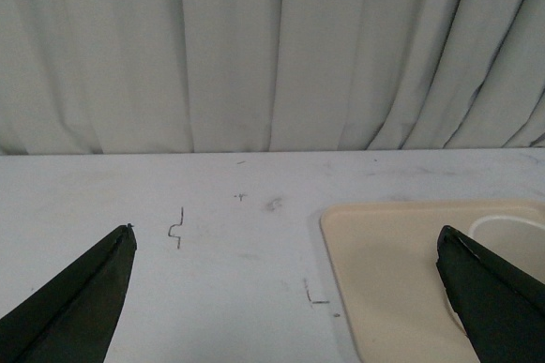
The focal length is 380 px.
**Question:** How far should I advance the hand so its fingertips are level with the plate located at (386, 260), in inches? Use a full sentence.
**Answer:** The forward offset of the plate located at (386, 260) from the gripper's fingertips along the tool axis is 8.4 inches.

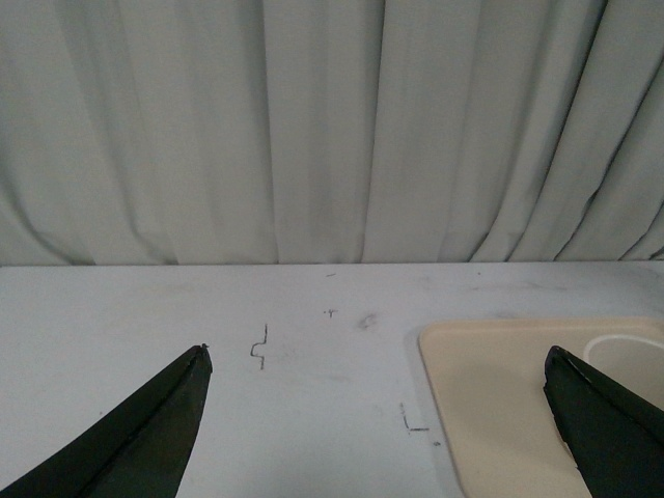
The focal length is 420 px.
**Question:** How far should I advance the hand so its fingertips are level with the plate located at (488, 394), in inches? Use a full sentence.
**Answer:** The forward offset of the plate located at (488, 394) from the gripper's fingertips along the tool axis is 7.9 inches.

